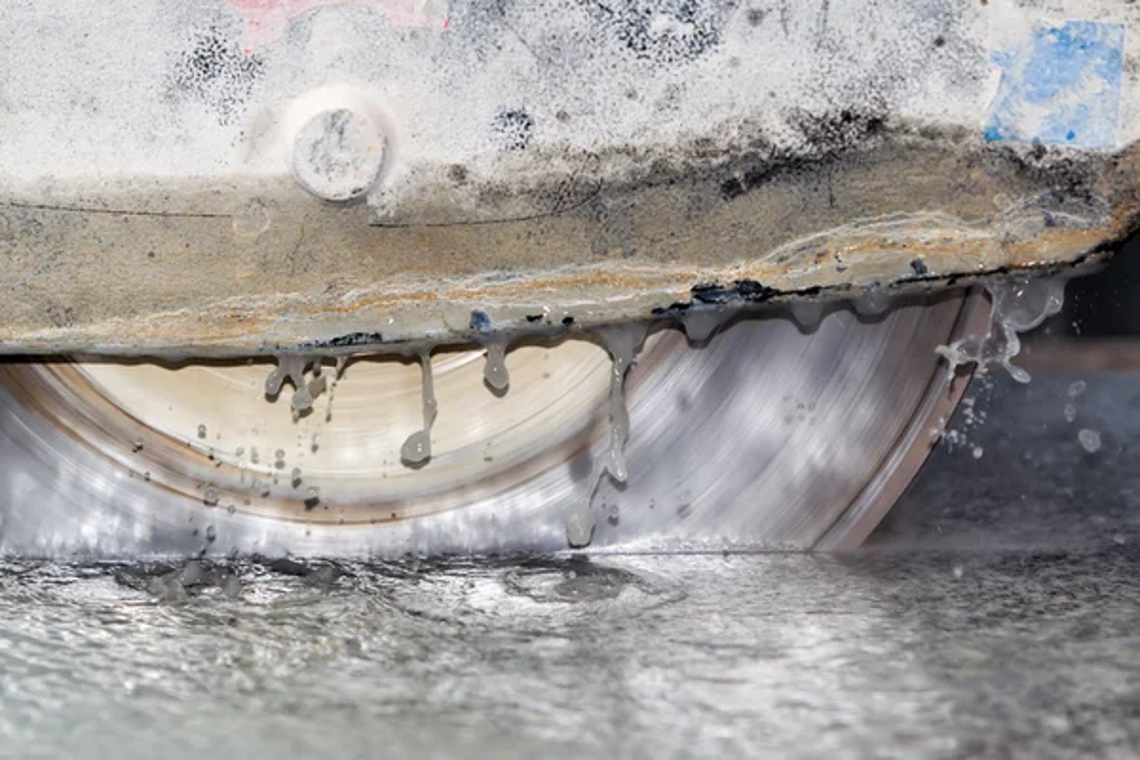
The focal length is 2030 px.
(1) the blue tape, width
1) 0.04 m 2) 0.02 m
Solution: 1
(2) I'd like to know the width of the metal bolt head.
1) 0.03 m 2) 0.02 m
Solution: 1
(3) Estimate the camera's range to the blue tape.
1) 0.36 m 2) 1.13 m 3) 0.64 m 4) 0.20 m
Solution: 3
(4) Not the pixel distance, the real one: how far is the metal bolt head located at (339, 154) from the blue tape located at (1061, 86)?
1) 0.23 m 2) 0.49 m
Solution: 1
